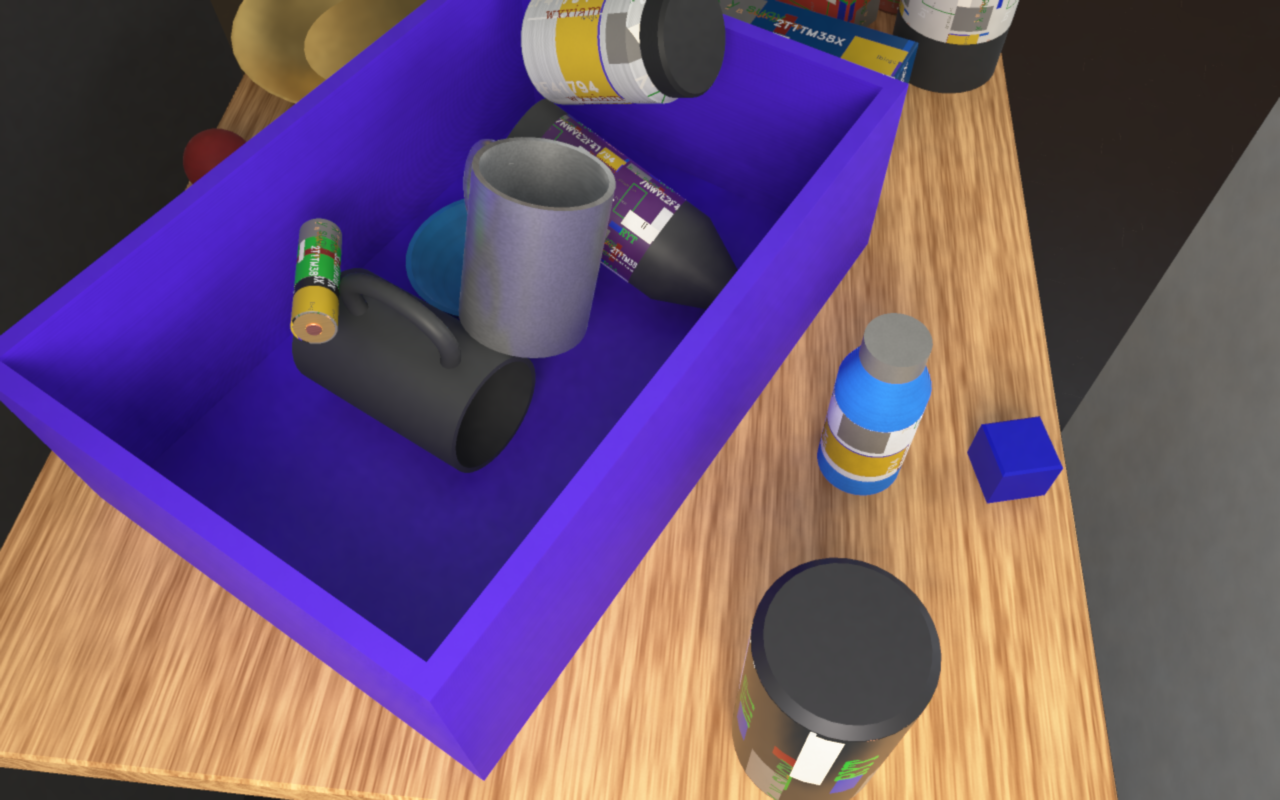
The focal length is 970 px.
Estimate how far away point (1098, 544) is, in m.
1.238
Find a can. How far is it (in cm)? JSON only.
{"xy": [832, 679], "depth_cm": 32.8}
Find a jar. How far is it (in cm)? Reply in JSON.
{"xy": [622, 49], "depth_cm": 47.9}
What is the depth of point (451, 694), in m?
0.343
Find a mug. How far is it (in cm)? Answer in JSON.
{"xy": [532, 245], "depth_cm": 43.7}
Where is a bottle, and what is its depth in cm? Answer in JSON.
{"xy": [876, 405], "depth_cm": 44.0}
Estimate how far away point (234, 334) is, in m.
0.527
